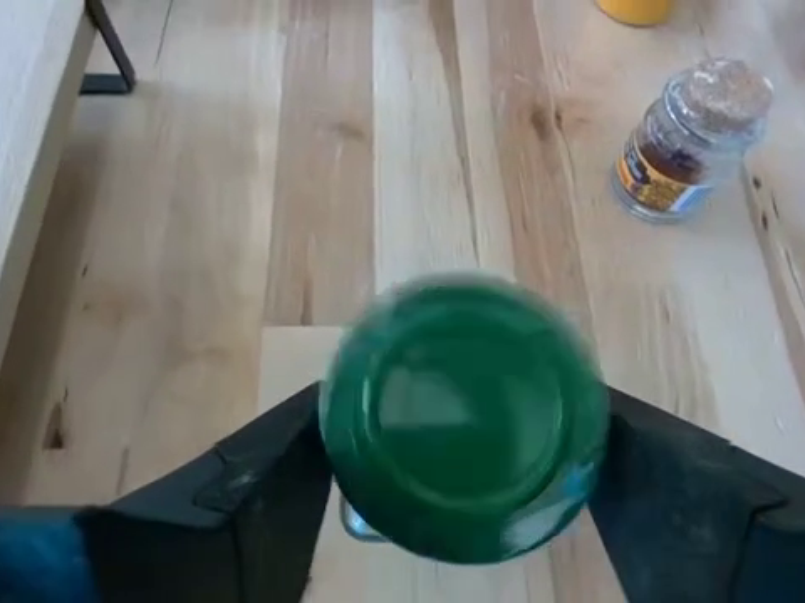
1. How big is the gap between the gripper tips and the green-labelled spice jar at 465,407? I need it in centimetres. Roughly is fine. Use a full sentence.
From the end effector fingertips to the green-labelled spice jar at 465,407 it is 3 centimetres.
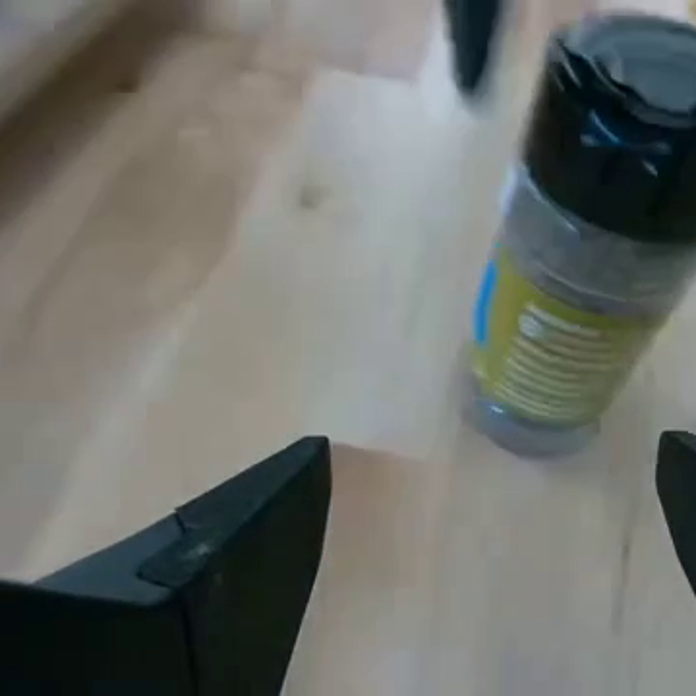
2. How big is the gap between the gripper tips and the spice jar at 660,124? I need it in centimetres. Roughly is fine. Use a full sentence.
From the end effector fingertips to the spice jar at 660,124 it is 6 centimetres.
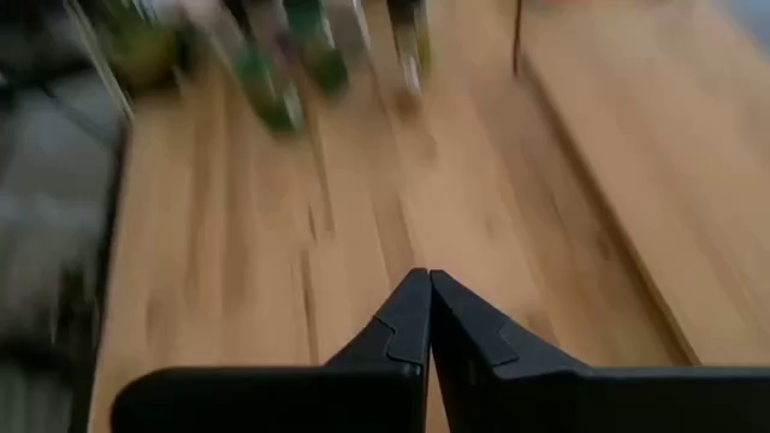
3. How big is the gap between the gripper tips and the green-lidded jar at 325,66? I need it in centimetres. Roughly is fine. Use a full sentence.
From the end effector fingertips to the green-lidded jar at 325,66 it is 42 centimetres.
